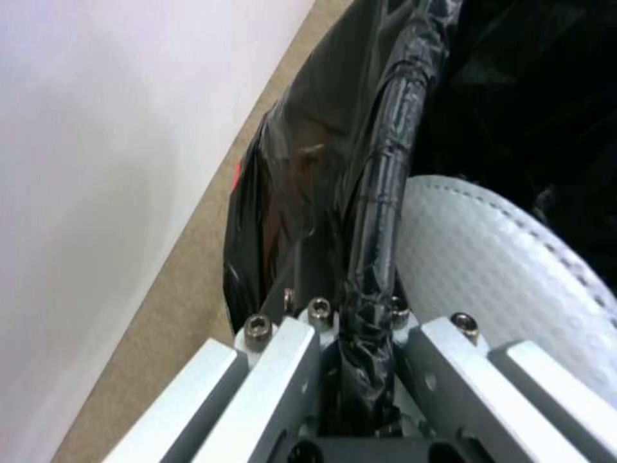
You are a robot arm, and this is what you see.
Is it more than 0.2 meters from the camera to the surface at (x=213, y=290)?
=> yep
